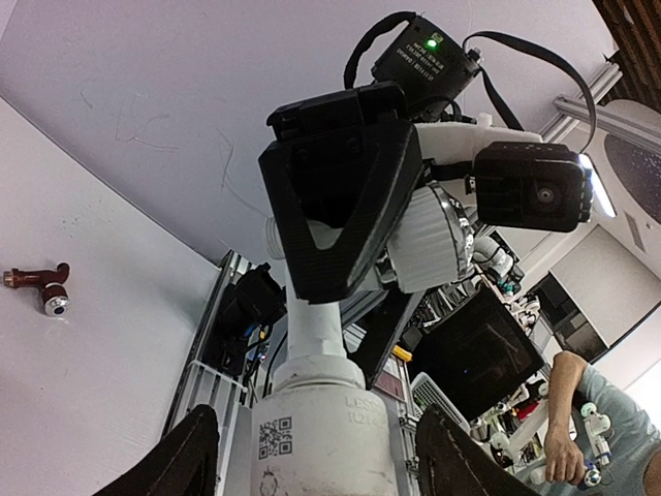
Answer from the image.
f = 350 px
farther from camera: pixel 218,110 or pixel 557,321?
Pixel 557,321 is further away.

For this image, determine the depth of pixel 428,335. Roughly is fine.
The camera is 1.54 m from pixel 428,335.

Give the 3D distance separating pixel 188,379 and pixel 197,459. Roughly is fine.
Around 0.46 m.

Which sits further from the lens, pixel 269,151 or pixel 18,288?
It's pixel 18,288.

